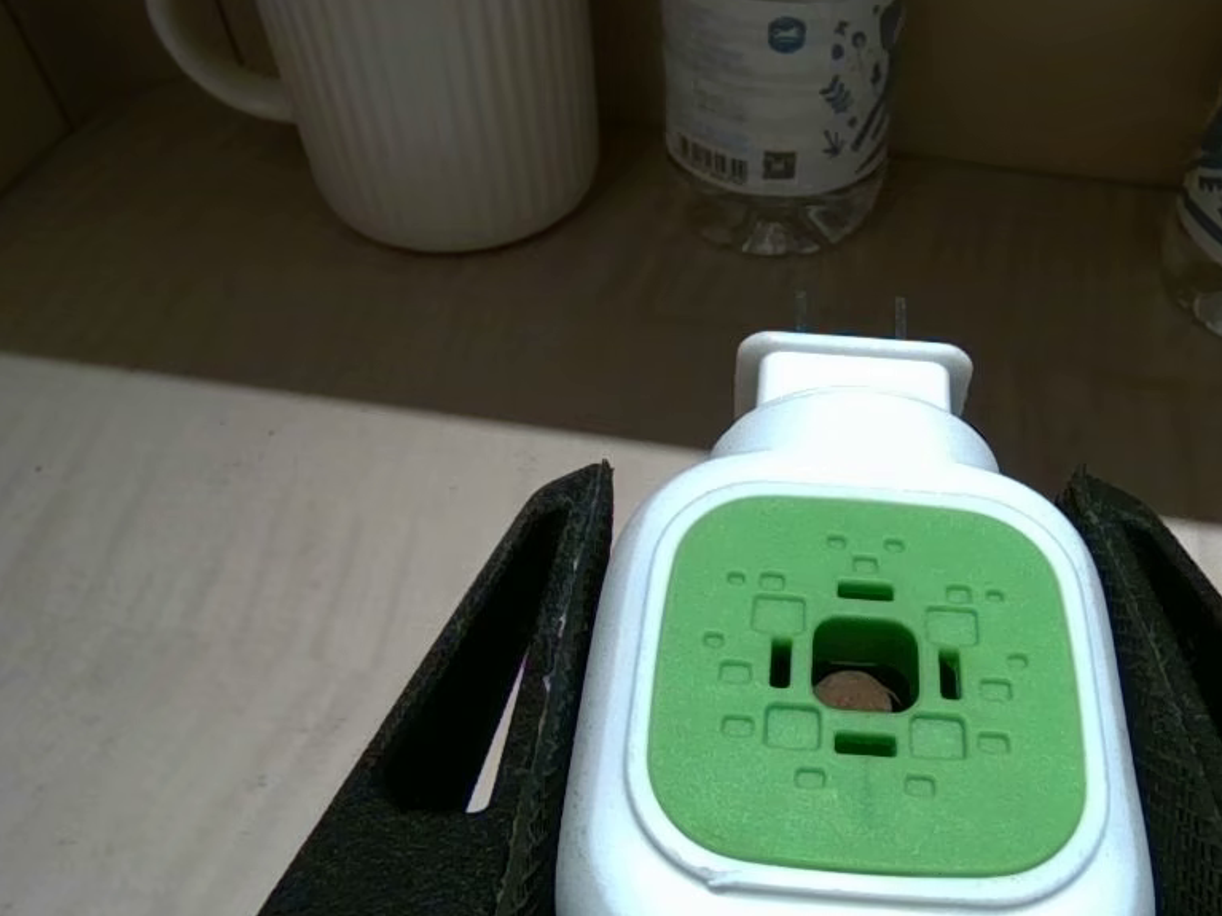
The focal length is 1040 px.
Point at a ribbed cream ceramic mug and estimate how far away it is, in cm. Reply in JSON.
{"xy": [434, 46], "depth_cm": 27.9}
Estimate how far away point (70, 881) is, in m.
0.203
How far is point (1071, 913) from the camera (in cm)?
8.0
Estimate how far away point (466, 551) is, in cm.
25.4
